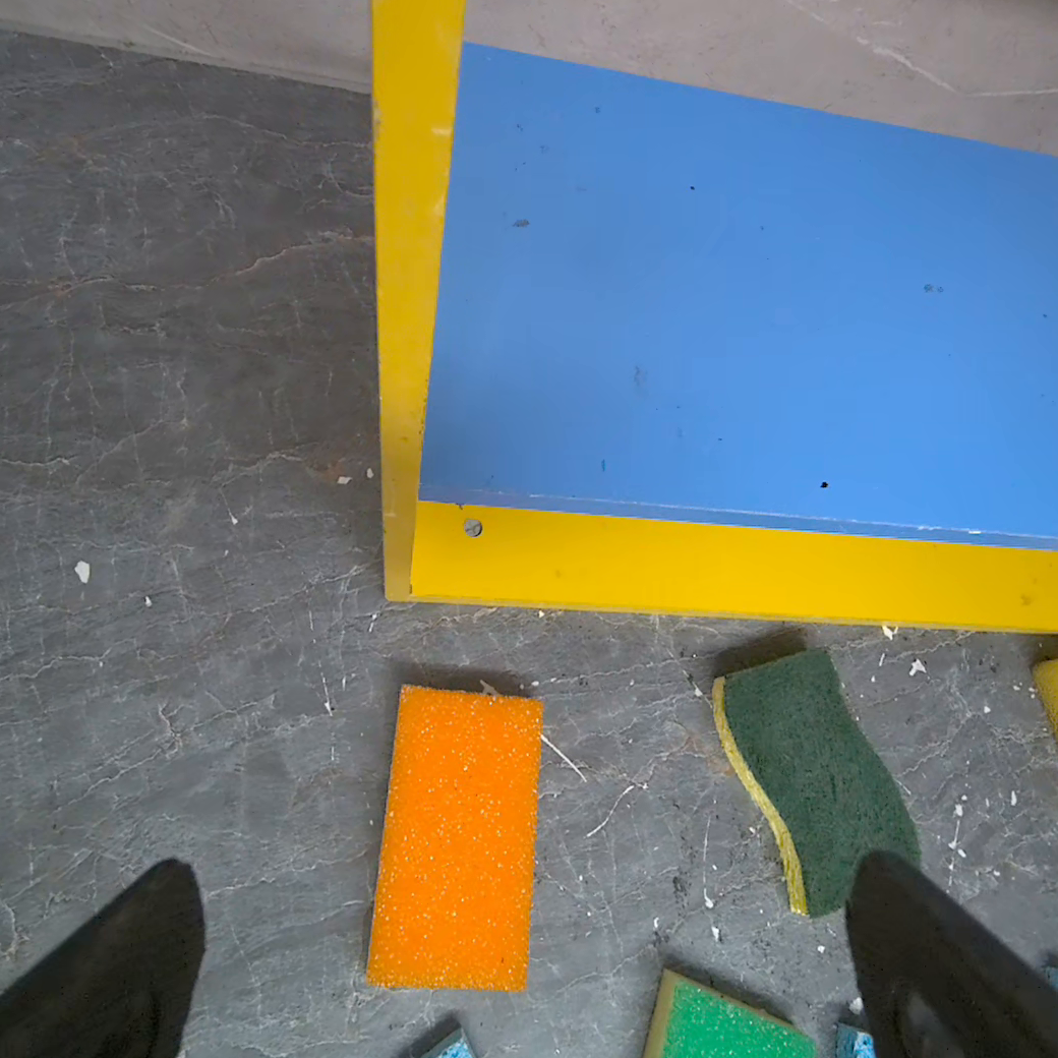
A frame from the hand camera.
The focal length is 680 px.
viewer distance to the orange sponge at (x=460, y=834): 12 in
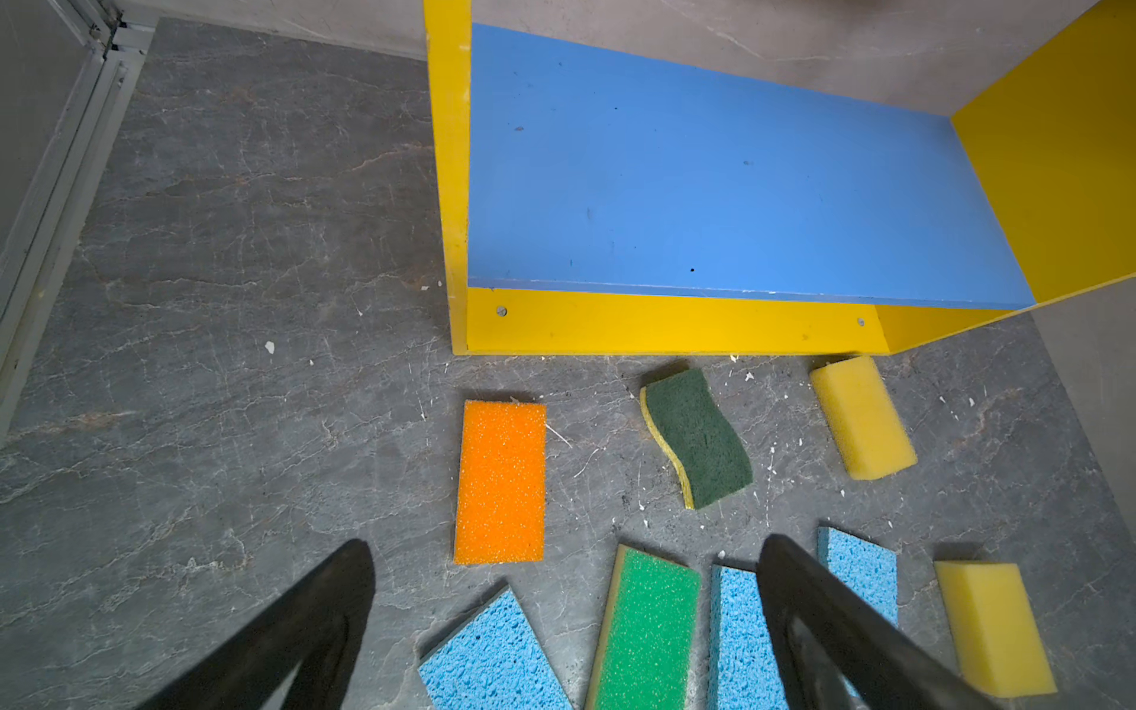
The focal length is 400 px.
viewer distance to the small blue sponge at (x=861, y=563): 15 in
